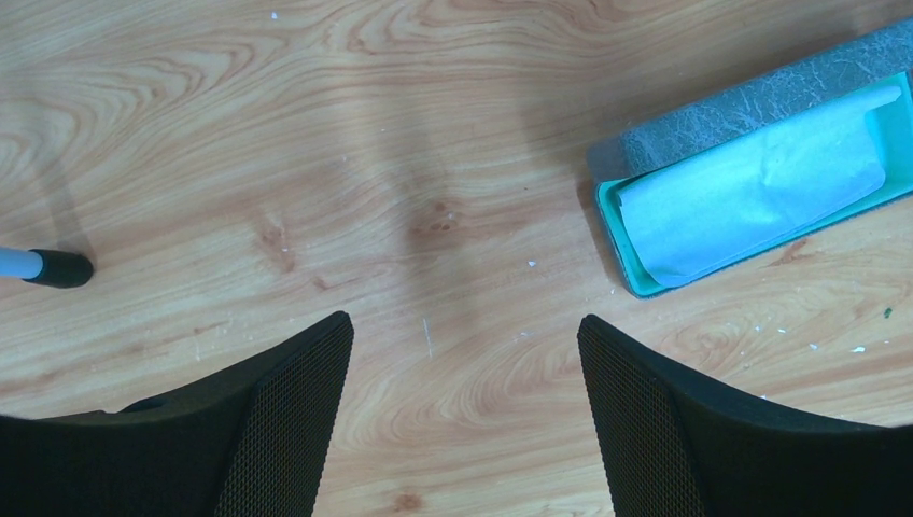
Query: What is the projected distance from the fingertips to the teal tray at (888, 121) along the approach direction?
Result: Approx. 5.0 inches.
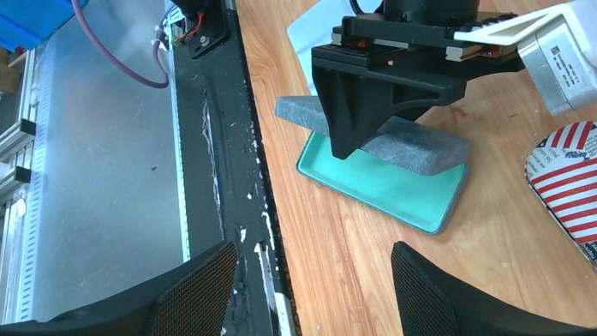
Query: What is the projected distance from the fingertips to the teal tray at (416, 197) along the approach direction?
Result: Approx. 5.1 inches.
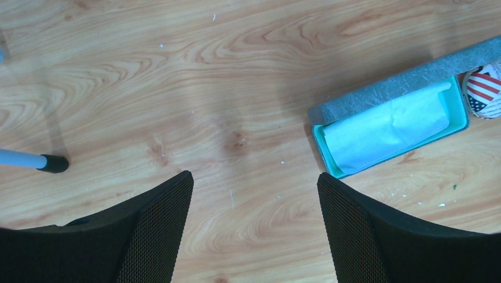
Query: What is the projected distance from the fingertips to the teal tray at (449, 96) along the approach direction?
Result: Approx. 5.4 inches.
